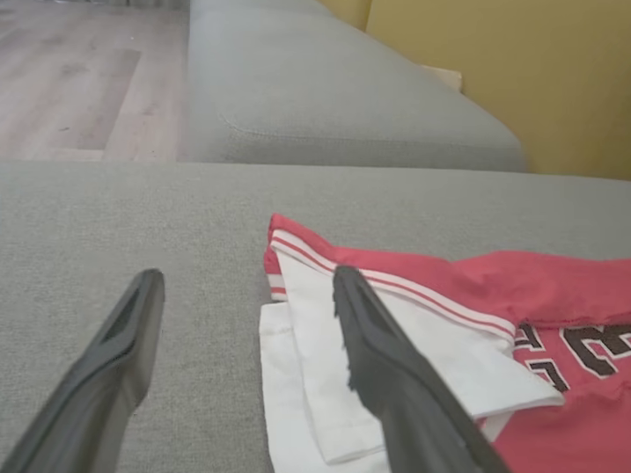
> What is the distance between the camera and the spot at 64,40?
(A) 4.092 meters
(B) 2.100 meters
(B)
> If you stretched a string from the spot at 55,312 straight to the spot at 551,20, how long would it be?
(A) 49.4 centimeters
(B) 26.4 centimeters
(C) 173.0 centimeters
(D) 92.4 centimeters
(D)
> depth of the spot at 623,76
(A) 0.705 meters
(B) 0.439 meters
(A)
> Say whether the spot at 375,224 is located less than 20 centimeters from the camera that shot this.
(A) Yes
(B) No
(B)
